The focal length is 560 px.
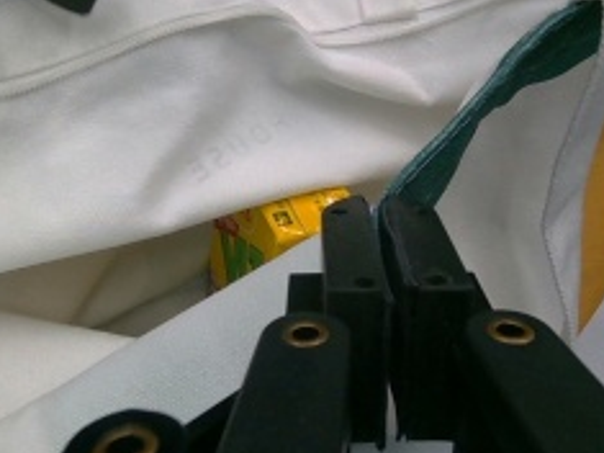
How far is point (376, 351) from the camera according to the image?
0.080 metres

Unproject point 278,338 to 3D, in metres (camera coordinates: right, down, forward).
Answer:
(-0.003, 0.014, 0.069)

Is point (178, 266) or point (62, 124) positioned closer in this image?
point (62, 124)

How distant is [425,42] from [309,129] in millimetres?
62

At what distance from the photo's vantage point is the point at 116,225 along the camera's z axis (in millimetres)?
200

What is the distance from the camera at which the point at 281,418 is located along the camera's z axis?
0.056 meters

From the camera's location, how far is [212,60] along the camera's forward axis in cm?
20.8

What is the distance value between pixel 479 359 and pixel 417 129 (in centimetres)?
18.0

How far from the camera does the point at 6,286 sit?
22.6 centimetres

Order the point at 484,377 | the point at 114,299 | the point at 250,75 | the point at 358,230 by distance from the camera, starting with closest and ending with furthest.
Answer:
the point at 484,377
the point at 358,230
the point at 250,75
the point at 114,299

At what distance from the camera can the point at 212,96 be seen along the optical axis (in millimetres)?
210

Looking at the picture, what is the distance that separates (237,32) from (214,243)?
0.112m

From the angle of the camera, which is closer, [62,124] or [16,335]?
[62,124]

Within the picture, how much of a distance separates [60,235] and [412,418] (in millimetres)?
155

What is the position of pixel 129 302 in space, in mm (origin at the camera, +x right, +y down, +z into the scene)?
(-83, 37, 278)

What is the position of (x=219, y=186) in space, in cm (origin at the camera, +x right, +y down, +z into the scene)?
(-3.1, -1.5, 21.3)

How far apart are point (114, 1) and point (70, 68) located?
0.091 ft

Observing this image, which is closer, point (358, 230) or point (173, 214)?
point (358, 230)

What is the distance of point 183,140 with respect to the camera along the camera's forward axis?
0.679ft

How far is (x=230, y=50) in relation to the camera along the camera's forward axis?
21.1 centimetres

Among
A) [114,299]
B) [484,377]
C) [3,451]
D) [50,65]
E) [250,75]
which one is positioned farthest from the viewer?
[114,299]

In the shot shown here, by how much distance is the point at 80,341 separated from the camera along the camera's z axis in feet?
0.776

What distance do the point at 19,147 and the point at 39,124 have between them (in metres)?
0.010
